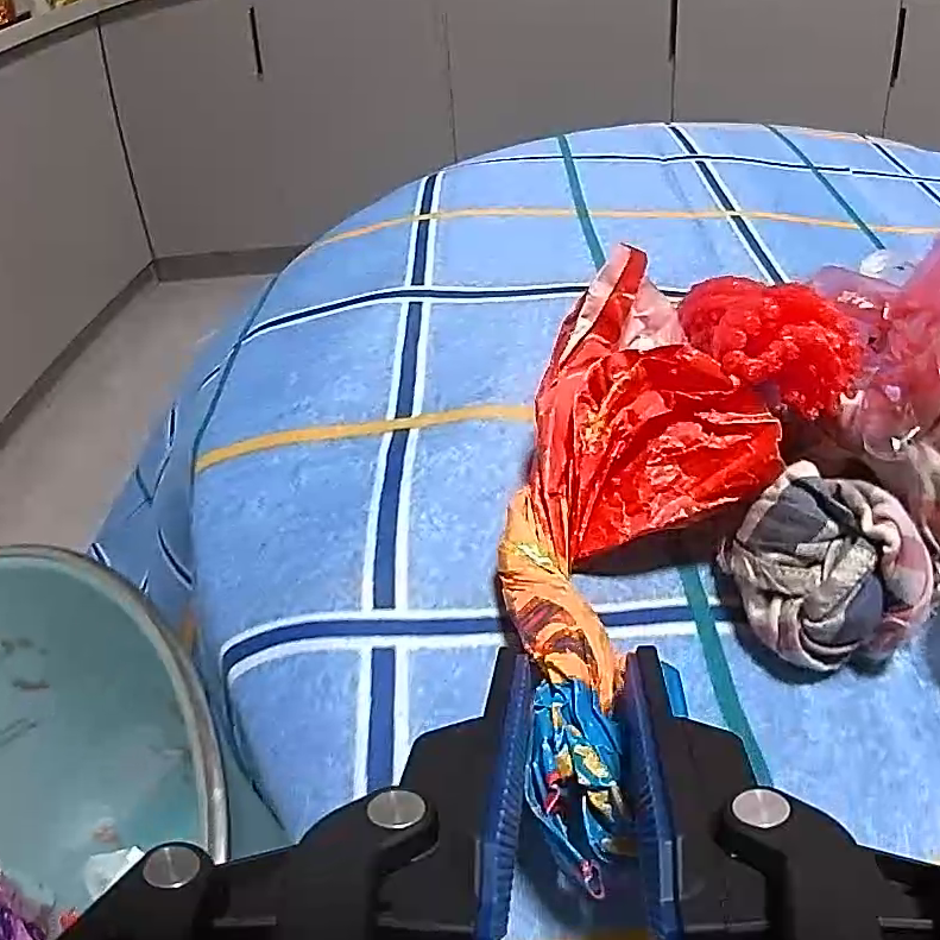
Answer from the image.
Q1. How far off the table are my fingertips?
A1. The tool tip's height over the table is 29mm.

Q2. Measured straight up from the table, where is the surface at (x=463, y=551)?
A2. Measured up from the table, the surface at (x=463, y=551) is at 0mm.

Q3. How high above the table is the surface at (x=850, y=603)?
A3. The surface at (x=850, y=603) is 19mm above the table.

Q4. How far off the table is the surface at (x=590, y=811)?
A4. Relative to the table, the height of the surface at (x=590, y=811) is 35mm.

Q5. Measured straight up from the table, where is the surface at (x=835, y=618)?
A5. Relative to the table, the height of the surface at (x=835, y=618) is 16mm.

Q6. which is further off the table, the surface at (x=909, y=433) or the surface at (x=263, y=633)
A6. Of the surface at (x=909, y=433) and the surface at (x=263, y=633), the surface at (x=909, y=433) is higher.

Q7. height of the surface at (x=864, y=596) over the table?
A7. Relative to the table, the height of the surface at (x=864, y=596) is 20mm.

